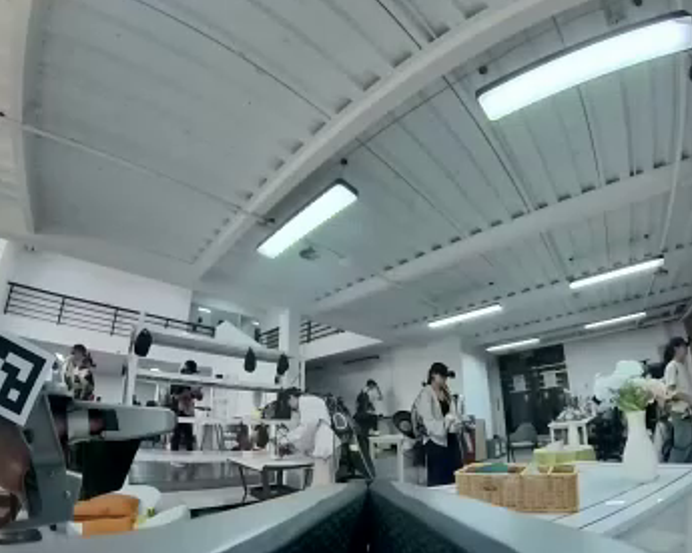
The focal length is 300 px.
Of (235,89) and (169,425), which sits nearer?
(169,425)

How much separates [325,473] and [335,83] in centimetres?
292.2

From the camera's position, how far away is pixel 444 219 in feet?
10.006

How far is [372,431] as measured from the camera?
429.3 centimetres

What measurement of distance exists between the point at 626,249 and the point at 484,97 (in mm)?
3462

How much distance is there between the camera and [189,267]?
3.837 meters

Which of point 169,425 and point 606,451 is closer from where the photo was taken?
point 169,425

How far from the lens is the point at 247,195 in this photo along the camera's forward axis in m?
2.774

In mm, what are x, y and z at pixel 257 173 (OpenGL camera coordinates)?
(-746, 887, -2545)

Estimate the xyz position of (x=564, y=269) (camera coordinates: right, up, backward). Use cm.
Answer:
(311.9, 20.5, -377.8)

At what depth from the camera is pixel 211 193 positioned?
8.967ft

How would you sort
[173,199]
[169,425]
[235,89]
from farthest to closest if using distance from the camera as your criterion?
[173,199] → [235,89] → [169,425]

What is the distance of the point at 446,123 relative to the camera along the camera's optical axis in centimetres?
206.2

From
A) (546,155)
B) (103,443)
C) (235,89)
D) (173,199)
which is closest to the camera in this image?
(103,443)

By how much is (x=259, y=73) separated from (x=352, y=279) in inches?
115.16

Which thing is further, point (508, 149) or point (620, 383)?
point (508, 149)

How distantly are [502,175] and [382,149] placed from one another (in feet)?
3.533

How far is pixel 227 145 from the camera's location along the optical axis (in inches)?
89.24

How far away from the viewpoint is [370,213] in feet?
9.908

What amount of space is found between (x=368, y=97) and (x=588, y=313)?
5.272 m

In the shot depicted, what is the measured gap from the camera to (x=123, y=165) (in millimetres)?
2321

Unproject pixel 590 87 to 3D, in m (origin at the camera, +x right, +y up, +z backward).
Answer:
(1.595, 1.365, -1.579)

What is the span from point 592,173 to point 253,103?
2.814 metres
